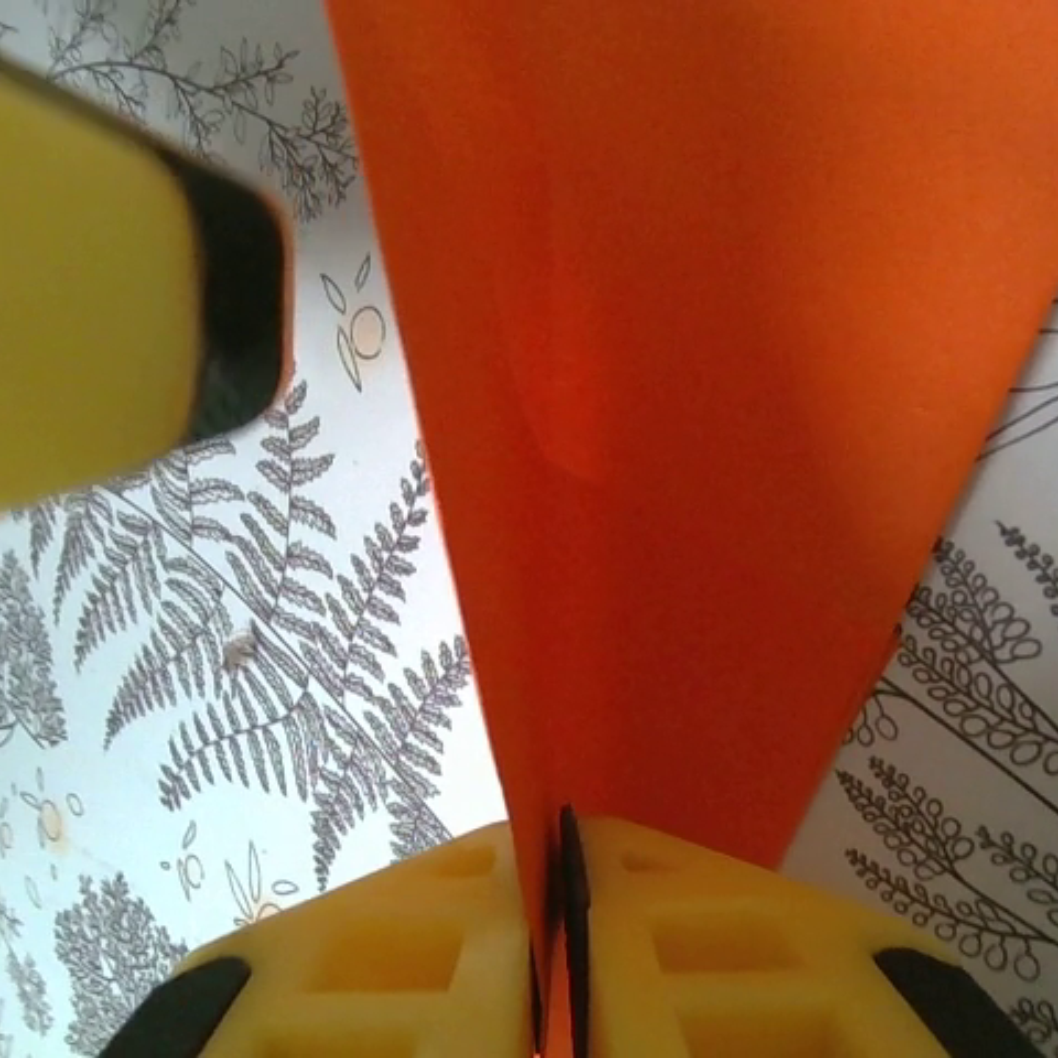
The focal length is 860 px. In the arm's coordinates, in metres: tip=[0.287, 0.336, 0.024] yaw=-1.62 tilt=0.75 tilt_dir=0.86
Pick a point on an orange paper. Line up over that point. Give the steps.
Orange paper: at (717, 375)
Where the gripper would land: (611, 825)
Gap right in the picture: about 0.019 m
Gap up in the picture: about 0.050 m
Picture right, in the arm's axes = (cos(yaw), sin(yaw)) = (cos(-1.62), sin(-1.62)) = (-0.049, -0.999)
Picture up, in the arm's axes = (-sin(yaw), cos(yaw)) = (0.999, -0.049)
Move = gap right * picture right + gap up * picture up = 0.019 * (-0.049, -0.999) + 0.050 * (0.999, -0.049) = (0.049, -0.021) m
New position = tip + move = (0.287, 0.336) + (0.049, -0.021) = (0.336, 0.315) m
Distance to move = sqrt(0.049^2 + (-0.021)^2) = 0.053 m
Lined up before moving (within 0.02 m)? 0.053 >= 0.02, so no
